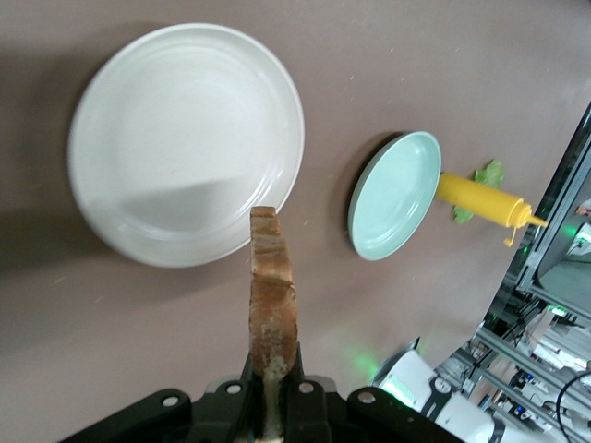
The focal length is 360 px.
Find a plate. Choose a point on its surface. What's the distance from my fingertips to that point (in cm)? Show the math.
Where the fingertips would meet: pixel (276, 360), depth ≈ 16.4 cm
Plate: pixel (187, 129), depth ≈ 28.6 cm
Forward = object depth − fingertip depth = 28.6 − 16.4 = 12.2 cm
Right of the fingertips ≈ -7.8 cm
Down from the fingertips ≈ -13.9 cm
Total distance = √(forward² + right² + down²) = √(12.2² + (-7.8)² + (-13.9)²) = 20.1 cm
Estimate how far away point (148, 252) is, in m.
0.30
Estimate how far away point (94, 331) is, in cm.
31.8
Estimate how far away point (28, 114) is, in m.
0.22
